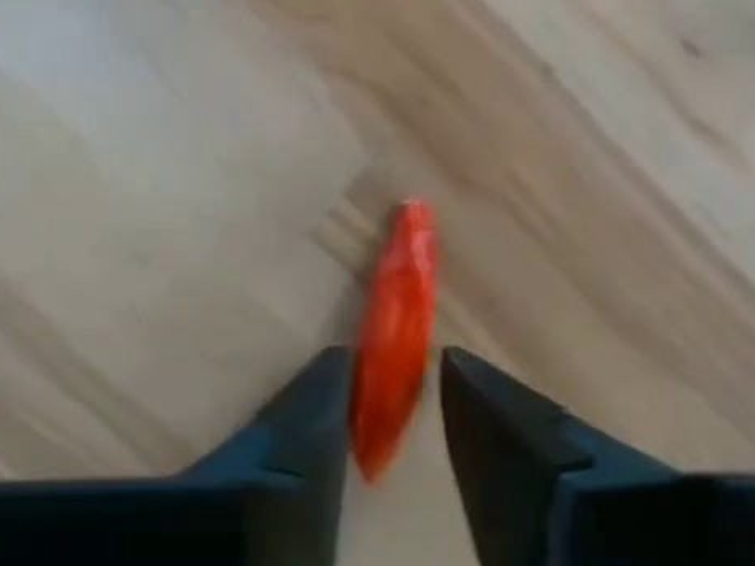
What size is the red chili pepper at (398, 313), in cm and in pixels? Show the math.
True span ~ 5.6 cm
Edges: (373, 479), (416, 200)
Span in the image = sqrt((416 - 373)**2 + (479 - 200)**2) = 282 px
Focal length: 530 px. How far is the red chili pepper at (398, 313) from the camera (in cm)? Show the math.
Distance = focal length * true span / span in the image = 530 * 5.6 / 282 = 10.5 cm
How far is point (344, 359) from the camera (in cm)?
9.6
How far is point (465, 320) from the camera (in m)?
0.113
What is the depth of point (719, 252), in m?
0.112
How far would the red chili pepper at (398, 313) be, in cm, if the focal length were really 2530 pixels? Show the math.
Distance = focal length * true span / span in the image = 2530 * 5.6 / 282 = 50.2 cm
